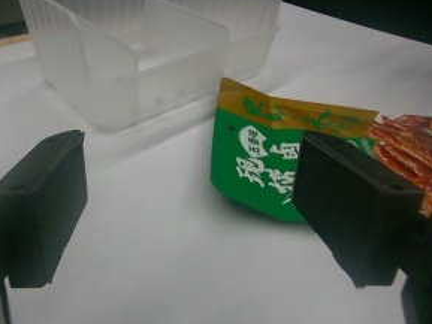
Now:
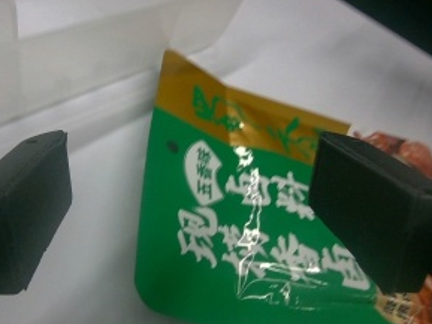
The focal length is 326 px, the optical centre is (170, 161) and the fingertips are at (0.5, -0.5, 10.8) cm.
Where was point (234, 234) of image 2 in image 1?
[277, 173]
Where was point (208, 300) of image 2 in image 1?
[259, 200]
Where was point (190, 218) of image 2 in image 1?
[244, 162]
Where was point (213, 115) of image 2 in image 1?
[259, 113]
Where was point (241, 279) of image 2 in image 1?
[283, 195]
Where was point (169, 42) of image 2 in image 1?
[223, 73]
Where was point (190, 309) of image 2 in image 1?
[248, 199]
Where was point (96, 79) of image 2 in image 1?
[179, 99]
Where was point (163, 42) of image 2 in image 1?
[219, 73]
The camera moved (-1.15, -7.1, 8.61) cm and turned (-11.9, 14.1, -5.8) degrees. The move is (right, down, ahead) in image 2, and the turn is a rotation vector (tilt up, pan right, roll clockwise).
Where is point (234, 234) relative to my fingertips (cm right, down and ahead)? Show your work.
Match in image 1: (277, 173)
Lens distortion: small
With the camera's turn undone = (277, 173) rotated by (11.9, -14.1, 5.8) degrees = (195, 112)
Disparity in y = 112 - 234 = -122 px
Pixels from centre = 112 - 161 = -49 px
Depth = (focal length * move down - pixels from centre * move ahead) / disparity = (326 * (-7.1) - (-49) * 8.61) / (-122) = (-2314.6 - (-421.89)) / (-122) = -1892.71 / (-122) = 15.5 cm
Right of the camera = (x - centre x) * depth / focal length = (234 - 170) * 15.5 / 326 = 3.0 cm
Down from the camera = (y - centre y) * depth / focal length = (234 - 161) * 15.5 / 326 = 3.5 cm
From the fingertips = (right, down, depth) - fingertips = (3.0, 3.5, 15.5) - (0.5, -0.5, 10.8) = (2.5, 4.0, 4.7) cm
Is that point where the fingertips would close? no
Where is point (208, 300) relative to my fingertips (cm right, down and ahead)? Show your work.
Match in image 1: (259, 200)
Lens distortion: small
With the camera's turn undone = (259, 200) rotated by (11.9, -14.1, 5.8) degrees = (175, 136)
Disparity in y = 136 - 300 = -164 px
Pixels from centre = 136 - 161 = -25 px
Depth = (focal length * move down - pixels from centre * move ahead) / disparity = (326 * (-7.1) - (-25) * 8.61) / (-164) = (-2314.6 - (-215.25)) / (-164) = -2099.35 / (-164) = 12.8 cm
Right of the camera = (x - centre x) * depth / focal length = (208 - 170) * 12.8 / 326 = 1.5 cm
Down from the camera = (y - centre y) * depth / focal length = (300 - 161) * 12.8 / 326 = 5.5 cm
From the fingertips = (right, down, depth) - fingertips = (1.5, 5.5, 12.8) - (0.5, -0.5, 10.8) = (1.0, 6.0, 2.0) cm
Is that point where the fingertips would close? no
